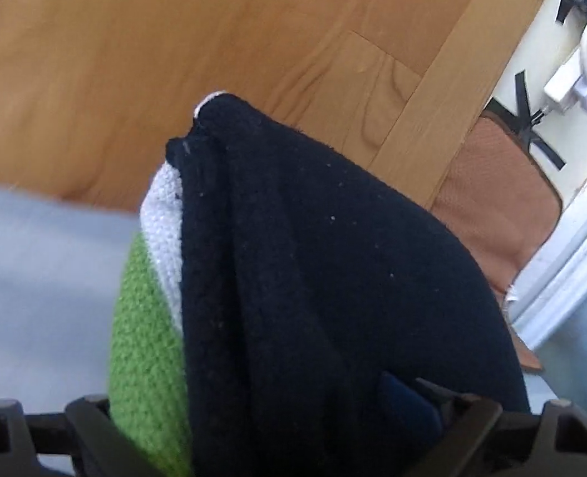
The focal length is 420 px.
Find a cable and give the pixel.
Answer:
(586, 44)

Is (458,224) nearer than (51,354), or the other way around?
(51,354)

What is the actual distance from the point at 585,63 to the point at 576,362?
0.47m

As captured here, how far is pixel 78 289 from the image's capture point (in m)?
0.22

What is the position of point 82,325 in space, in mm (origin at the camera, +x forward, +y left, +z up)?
(198, 113, -45)

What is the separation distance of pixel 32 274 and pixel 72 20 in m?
0.17

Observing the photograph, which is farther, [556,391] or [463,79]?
[556,391]

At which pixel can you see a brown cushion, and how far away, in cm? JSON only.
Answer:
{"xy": [506, 186], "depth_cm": 47.2}

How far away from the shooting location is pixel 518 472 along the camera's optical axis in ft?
0.19

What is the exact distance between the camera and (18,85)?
9.19 inches

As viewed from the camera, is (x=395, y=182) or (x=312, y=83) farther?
(x=395, y=182)

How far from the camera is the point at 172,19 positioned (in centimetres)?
25.5

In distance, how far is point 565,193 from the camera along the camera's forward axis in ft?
1.89

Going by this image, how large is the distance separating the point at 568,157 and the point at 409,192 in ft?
1.09

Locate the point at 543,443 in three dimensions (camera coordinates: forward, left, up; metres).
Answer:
(0.070, -0.055, -0.043)

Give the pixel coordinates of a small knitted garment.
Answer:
(300, 297)

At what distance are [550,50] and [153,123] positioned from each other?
0.44m

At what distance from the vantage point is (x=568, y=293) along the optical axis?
573mm

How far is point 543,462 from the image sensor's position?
0.06 m

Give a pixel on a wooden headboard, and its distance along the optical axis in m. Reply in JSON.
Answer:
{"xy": [161, 35], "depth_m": 0.259}

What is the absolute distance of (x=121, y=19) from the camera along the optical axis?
24.1 centimetres
